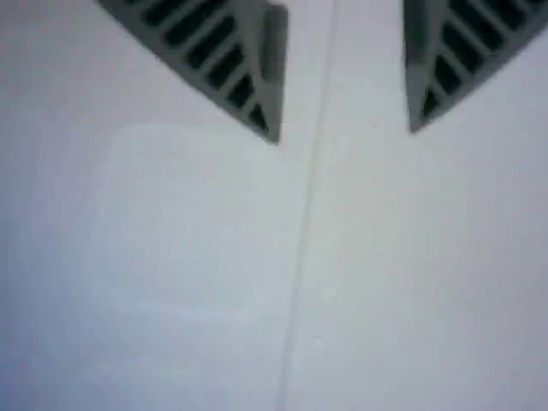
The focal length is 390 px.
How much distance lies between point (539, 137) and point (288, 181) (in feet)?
0.514

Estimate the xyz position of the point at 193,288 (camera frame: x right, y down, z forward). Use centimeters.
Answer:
(-4.4, 5.5, 24.2)

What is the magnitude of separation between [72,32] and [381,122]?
205 mm

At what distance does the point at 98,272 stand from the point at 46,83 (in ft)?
0.410

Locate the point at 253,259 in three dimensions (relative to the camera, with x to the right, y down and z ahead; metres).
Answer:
(-0.007, 0.037, 0.242)

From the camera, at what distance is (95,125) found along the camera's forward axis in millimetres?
248

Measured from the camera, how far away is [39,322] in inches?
9.59

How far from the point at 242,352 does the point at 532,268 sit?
0.183 m

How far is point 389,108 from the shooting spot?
9.56 inches

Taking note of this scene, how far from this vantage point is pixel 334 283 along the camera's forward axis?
24.0 cm

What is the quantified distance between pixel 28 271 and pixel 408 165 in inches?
9.65

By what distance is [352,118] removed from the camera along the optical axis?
0.798ft

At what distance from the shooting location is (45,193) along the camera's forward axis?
0.809 ft

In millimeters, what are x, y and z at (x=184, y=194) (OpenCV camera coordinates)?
(-50, -4, 244)

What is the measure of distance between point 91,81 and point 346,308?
21.4cm

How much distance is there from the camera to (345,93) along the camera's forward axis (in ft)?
0.801

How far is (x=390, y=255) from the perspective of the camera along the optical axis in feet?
0.785

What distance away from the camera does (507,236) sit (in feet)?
0.780
